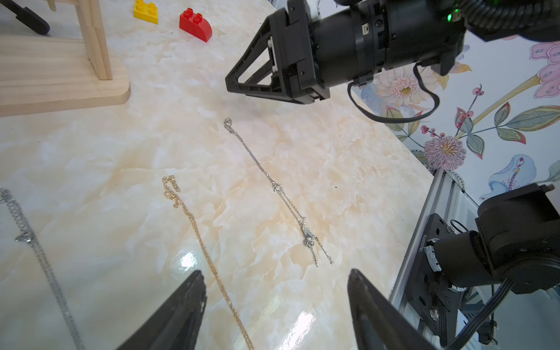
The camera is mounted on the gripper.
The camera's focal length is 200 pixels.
* **the jewelry display stand @ (x=57, y=74) from gripper fingertips:** 27.1 cm
* **the yellow brick @ (x=144, y=11) alignment move from the gripper axis:** Left by 20.4 cm, then up by 15.7 cm
* **the yellow brick @ (x=144, y=11) depth estimate:** 30.2 cm
